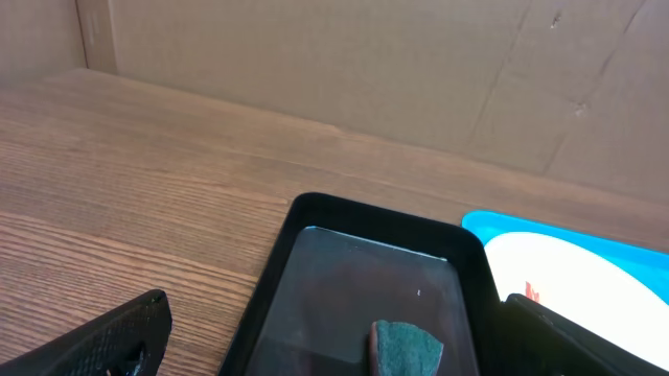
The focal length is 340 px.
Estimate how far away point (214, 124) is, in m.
0.532
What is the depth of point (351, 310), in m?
0.284
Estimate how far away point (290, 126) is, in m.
0.577
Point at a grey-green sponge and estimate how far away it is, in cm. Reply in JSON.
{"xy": [407, 346], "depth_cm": 23.4}
